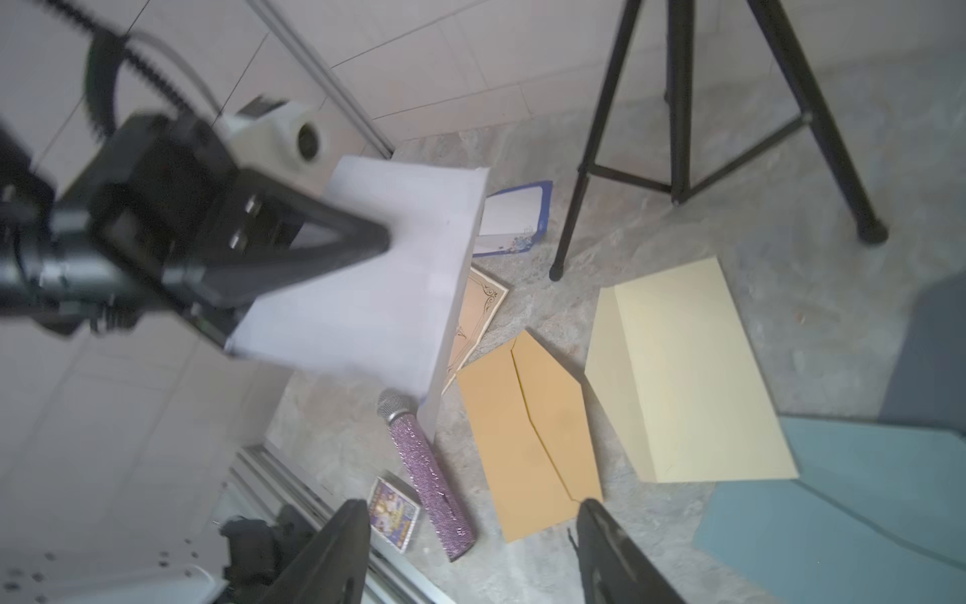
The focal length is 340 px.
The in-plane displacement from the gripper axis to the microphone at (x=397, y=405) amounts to 108 mm left and 247 mm down.
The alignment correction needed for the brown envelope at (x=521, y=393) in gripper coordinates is 70 mm right and 201 mm down.
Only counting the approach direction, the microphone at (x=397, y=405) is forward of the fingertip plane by 339 mm.
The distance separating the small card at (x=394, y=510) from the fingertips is 443 mm.
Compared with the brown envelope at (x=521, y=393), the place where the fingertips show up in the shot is lower.
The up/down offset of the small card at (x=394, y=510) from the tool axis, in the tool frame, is 349 mm down.
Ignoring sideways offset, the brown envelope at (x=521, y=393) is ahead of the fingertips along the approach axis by 309 mm.
